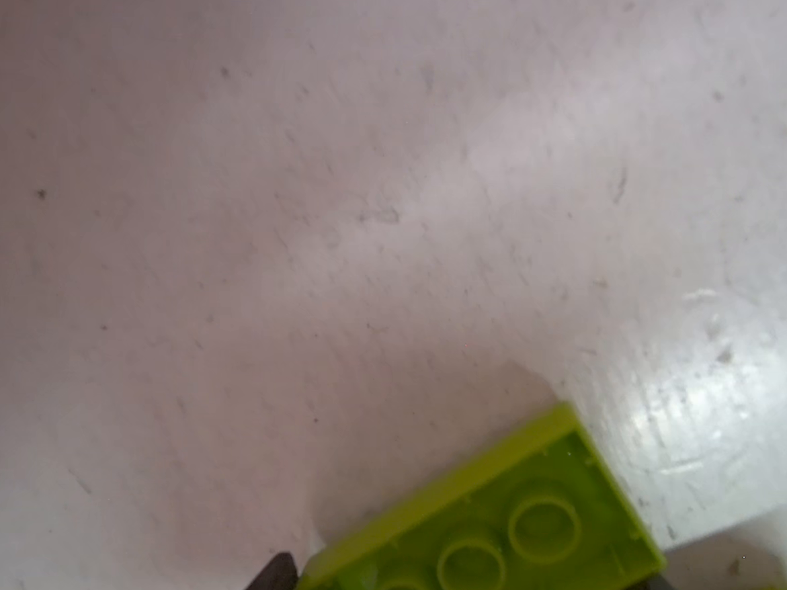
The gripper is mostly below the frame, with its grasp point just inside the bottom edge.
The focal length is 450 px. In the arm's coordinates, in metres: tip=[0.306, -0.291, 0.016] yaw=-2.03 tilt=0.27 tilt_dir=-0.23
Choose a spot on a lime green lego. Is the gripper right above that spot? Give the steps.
Lime green lego: at (519, 539)
Going straight down, the gripper lands at: (445, 587)
Offset right in the picture: about 0.013 m
Offset up in the picture: about 0.016 m
Picture right, in the arm's axes = (cos(yaw), sin(yaw)) = (cos(-2.03), sin(-2.03)) = (-0.443, -0.896)
Picture up, in the arm's axes = (-sin(yaw), cos(yaw)) = (0.896, -0.443)
Move = offset right * picture right + offset up * picture up = 0.013 * (-0.443, -0.896) + 0.016 * (0.896, -0.443) = (0.009, -0.019) m
Target = tip + move = (0.306, -0.291) + (0.009, -0.019) = (0.315, -0.310) m
Length of the move = sqrt(0.009^2 + (-0.019)^2) = 0.021 m
Lined up (within 0.02 m)? 0.021 >= 0.02, so no
